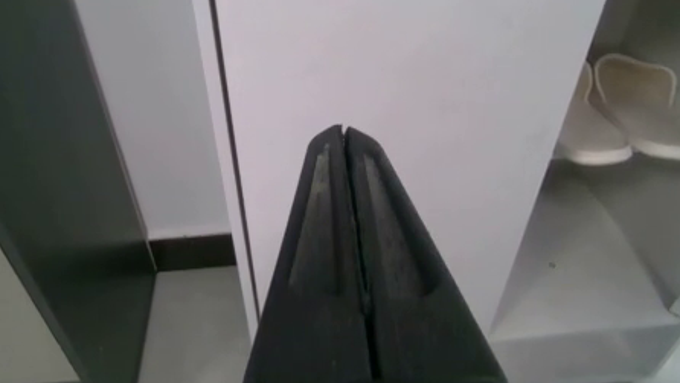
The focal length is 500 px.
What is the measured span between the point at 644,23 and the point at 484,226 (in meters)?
0.44

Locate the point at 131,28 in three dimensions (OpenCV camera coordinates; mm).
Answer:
(-282, -221, 644)

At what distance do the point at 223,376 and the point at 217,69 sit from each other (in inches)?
23.10

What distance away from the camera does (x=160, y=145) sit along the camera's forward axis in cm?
77.6

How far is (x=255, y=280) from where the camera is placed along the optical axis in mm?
538

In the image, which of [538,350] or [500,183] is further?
[538,350]

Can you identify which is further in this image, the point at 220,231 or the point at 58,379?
the point at 220,231

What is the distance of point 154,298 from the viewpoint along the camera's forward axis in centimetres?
89.7

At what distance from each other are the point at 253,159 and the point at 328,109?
0.08 meters

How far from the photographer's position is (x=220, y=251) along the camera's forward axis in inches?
36.75

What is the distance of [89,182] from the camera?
64.4cm

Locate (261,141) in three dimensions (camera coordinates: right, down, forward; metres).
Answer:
(-0.067, -0.043, 0.418)

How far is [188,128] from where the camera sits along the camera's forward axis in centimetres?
76.2

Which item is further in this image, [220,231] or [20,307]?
[220,231]

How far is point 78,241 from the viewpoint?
0.60 metres

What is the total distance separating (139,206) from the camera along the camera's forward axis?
2.775 ft

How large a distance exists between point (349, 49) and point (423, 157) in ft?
0.43

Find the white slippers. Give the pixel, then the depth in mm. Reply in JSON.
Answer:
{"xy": [642, 113], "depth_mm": 598}
